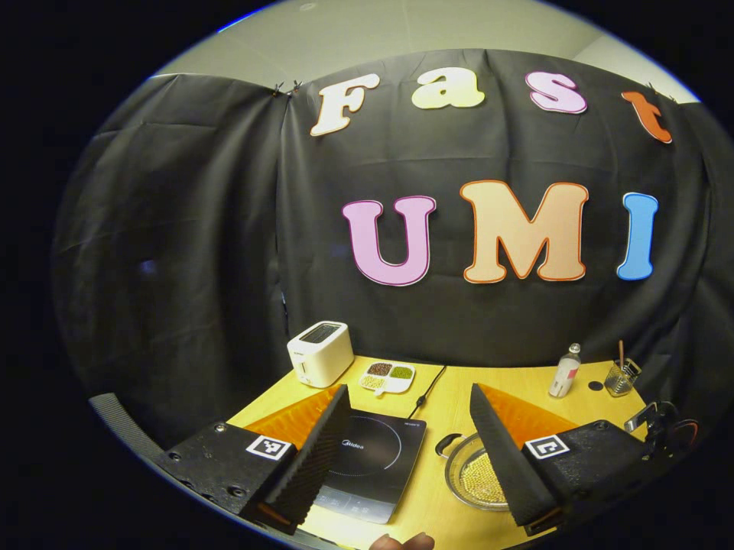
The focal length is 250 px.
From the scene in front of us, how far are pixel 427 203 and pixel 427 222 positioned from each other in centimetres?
6.0

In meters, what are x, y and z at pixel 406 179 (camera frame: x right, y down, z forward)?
(0.104, -0.311, 0.645)

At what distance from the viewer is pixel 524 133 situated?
0.455 meters

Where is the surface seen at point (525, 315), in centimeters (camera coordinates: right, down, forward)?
(44.2, 13.0, 57.3)

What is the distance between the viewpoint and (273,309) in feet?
3.041

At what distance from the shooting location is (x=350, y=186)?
738 mm

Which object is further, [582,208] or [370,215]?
[370,215]

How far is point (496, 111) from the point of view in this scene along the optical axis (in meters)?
0.480

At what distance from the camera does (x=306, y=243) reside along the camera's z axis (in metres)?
0.857

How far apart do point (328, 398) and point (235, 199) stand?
90.8 cm

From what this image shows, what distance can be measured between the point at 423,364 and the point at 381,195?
626 millimetres

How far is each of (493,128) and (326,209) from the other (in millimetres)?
602

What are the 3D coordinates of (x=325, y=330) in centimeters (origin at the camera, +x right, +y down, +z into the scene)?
(-13.9, 20.1, 76.7)

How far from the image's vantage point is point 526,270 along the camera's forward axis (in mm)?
541

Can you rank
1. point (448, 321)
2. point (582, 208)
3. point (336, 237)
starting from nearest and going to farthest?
point (582, 208), point (448, 321), point (336, 237)

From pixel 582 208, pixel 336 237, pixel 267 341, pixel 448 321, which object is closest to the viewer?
pixel 582 208

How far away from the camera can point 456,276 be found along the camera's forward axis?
634mm

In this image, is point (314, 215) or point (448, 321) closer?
point (448, 321)

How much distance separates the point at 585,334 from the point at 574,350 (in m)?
0.197

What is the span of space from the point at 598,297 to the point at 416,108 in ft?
2.857

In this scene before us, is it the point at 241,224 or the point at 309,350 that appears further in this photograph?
the point at 241,224

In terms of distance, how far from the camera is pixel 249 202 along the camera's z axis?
2.741 ft

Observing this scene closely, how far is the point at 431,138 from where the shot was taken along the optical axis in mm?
587
